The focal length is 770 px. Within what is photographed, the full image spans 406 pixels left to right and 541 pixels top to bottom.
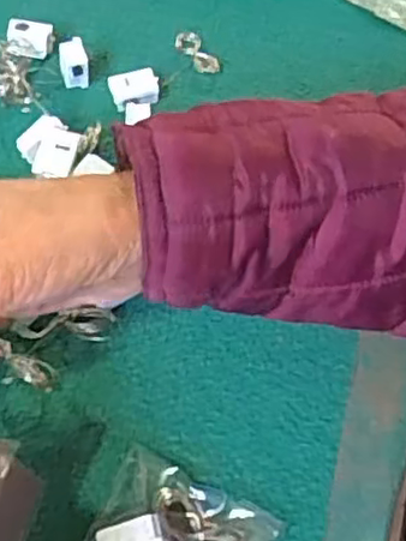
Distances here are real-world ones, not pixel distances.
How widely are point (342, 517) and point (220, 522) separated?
0.157ft

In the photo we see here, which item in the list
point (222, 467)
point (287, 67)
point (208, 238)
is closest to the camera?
point (208, 238)

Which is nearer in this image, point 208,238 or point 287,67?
point 208,238

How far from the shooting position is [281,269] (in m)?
0.30

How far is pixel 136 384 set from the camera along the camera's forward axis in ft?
1.14

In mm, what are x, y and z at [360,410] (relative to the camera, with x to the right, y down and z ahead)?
(67, 59, 338)

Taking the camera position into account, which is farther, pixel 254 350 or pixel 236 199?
pixel 254 350

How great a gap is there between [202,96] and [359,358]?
0.622 ft

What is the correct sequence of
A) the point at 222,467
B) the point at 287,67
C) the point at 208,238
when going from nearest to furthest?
the point at 208,238
the point at 222,467
the point at 287,67

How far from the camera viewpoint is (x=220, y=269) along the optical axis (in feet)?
0.93

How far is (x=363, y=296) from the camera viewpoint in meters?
0.31

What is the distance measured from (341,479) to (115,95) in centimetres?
24.5

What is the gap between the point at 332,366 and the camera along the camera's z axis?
0.35 meters

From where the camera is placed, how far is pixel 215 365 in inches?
13.85

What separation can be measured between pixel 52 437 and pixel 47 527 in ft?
0.12

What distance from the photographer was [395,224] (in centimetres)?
30.1

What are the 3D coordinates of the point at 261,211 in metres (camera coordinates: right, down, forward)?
(0.021, -0.022, 0.282)

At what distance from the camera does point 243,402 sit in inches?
13.46

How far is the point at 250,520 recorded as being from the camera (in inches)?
12.18

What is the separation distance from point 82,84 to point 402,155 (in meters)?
0.22

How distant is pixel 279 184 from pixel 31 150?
0.571ft

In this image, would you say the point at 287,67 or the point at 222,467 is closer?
the point at 222,467

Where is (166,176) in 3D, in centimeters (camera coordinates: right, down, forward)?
(-1.3, -3.3, 26.8)
